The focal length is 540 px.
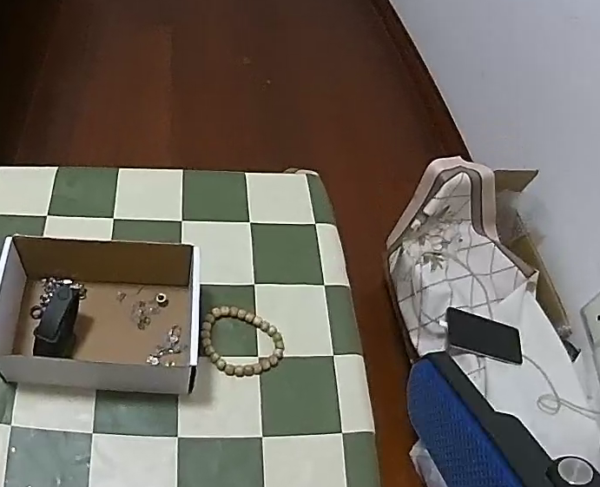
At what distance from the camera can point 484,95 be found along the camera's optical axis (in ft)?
4.058

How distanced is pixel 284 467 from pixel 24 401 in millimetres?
245

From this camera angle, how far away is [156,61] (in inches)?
56.06

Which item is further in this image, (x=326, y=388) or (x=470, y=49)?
(x=470, y=49)

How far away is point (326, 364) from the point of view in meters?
0.526

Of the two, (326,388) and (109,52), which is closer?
(326,388)

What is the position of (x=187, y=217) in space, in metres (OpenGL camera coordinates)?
(-0.125, 0.029, -0.591)

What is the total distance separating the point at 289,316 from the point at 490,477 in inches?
18.24

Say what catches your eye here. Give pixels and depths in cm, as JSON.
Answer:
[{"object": "table", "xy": [102, 482], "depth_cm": 41.1}]

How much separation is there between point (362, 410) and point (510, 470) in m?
0.442

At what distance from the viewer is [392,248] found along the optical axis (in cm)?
101.0

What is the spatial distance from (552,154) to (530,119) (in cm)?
10.4

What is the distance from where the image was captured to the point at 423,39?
5.028 ft

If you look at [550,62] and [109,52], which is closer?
[550,62]

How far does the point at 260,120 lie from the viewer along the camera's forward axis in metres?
1.361

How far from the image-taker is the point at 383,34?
5.726 feet

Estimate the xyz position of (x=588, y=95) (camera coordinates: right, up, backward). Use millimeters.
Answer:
(557, 258, -879)

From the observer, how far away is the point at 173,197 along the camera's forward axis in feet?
1.977
